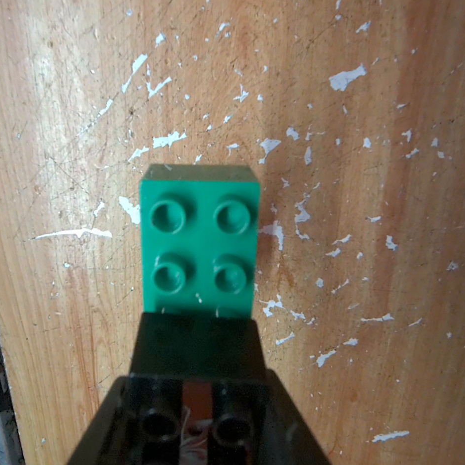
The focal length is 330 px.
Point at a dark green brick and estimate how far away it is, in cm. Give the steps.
Location: (200, 245)
Endpoints: (140, 240), (257, 242)
Apparent size = √((257 - 140)² + (242 - 240)²) = 117 px
Actual size ≈ 3.2 cm
Depth = focal length × actual size / apparent size = 330 × 3.2 / 117 = 9.0 cm
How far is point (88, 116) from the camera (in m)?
0.197
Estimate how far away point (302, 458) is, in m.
0.064
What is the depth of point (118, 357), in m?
0.245
